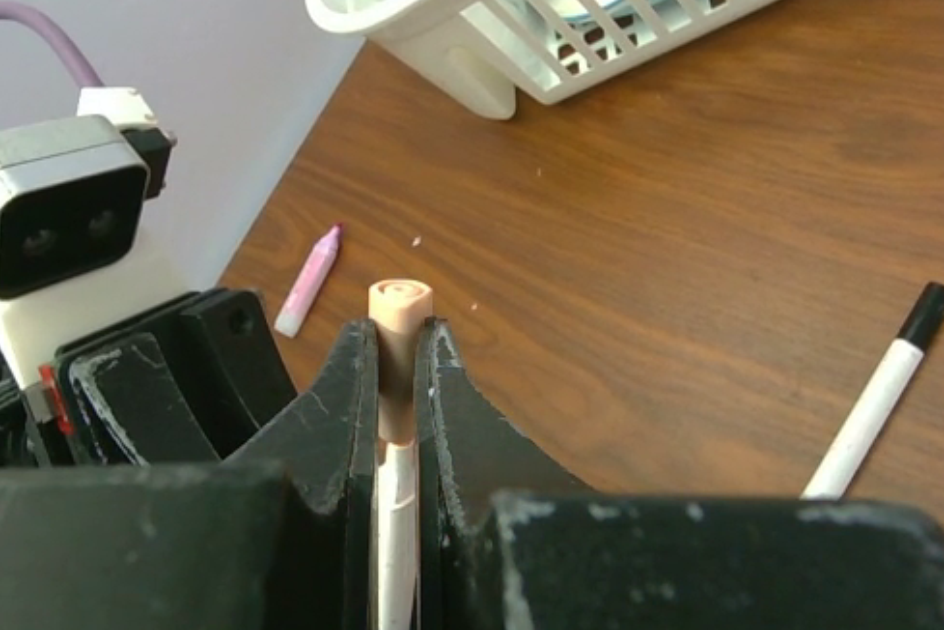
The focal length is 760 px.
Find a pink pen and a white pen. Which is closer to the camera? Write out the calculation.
Pink pen: at (323, 256), depth ≈ 62.7 cm
White pen: at (937, 300), depth ≈ 32.9 cm
Depths: 32.9 < 62.7
Answer: white pen
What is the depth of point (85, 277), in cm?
21.9
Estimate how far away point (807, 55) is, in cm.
42.9
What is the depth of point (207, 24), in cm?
69.6
